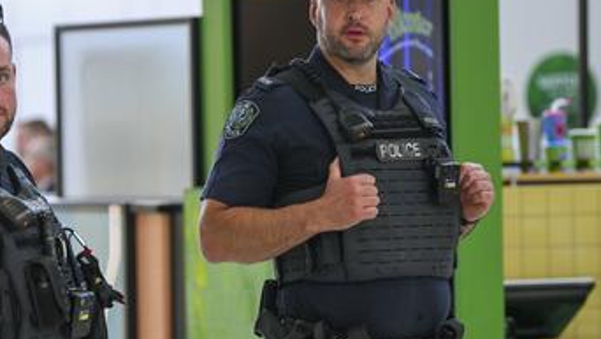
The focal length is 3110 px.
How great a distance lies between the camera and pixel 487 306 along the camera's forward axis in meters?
8.35

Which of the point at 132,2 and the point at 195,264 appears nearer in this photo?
the point at 195,264

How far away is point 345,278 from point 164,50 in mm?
5657

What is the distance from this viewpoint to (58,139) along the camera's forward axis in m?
12.1

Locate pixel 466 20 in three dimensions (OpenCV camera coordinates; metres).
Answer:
(0.45, -0.40, 8.36)

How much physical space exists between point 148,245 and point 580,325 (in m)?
1.52

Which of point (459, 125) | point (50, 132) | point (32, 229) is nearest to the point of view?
point (32, 229)

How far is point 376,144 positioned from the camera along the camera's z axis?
19.2ft

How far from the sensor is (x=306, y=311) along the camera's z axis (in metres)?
5.88

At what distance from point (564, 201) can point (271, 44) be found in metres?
1.41

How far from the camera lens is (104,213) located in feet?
36.1

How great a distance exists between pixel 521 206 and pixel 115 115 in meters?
1.88

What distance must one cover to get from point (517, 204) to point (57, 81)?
2.18 meters

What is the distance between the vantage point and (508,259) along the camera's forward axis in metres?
10.7

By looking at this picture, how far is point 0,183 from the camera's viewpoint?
5358 millimetres

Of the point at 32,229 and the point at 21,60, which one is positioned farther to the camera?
the point at 21,60

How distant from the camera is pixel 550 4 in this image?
705 inches

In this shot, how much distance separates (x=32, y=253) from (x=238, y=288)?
15.9 feet

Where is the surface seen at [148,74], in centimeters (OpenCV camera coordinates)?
(-57, -35, 1157)

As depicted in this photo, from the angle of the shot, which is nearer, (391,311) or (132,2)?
(391,311)

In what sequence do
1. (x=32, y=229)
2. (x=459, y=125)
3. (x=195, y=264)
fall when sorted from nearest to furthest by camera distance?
(x=32, y=229) → (x=459, y=125) → (x=195, y=264)

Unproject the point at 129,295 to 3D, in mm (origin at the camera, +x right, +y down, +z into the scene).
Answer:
(-603, 445, 10950)

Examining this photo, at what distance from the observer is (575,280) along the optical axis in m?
9.67
